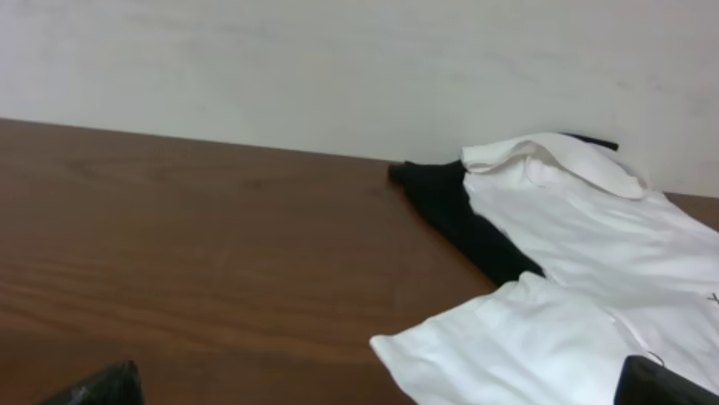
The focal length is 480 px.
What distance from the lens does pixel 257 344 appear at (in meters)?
0.324

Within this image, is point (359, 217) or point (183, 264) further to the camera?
point (359, 217)

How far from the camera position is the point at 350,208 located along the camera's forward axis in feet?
1.639

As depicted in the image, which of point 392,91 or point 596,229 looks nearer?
point 596,229

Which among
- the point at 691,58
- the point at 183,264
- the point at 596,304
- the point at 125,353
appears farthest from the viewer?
the point at 691,58

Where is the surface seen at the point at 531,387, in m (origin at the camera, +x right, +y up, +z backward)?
(0.113, -0.121, -0.305)

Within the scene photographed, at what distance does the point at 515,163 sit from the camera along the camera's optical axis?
0.572m

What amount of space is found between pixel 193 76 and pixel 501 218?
1.306 feet

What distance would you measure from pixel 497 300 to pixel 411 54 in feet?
1.012

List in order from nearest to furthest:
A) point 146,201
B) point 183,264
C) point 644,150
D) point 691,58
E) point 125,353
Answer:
point 125,353 < point 183,264 < point 146,201 < point 691,58 < point 644,150

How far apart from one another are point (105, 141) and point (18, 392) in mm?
382

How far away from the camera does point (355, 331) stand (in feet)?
1.125

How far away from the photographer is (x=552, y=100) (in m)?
0.565

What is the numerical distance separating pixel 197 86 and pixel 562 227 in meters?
0.453

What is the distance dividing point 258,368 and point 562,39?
46.9 cm

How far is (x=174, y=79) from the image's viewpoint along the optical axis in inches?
23.43

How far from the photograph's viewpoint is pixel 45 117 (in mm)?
636

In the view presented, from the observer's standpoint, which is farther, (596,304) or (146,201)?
(146,201)

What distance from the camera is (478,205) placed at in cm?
51.0

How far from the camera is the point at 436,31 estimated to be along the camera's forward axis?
54.2 cm

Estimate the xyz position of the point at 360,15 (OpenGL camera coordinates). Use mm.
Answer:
(2, 206, -541)

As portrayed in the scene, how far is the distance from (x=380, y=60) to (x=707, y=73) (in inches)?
14.75

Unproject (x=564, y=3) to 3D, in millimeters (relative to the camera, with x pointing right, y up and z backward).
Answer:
(222, 214, -518)
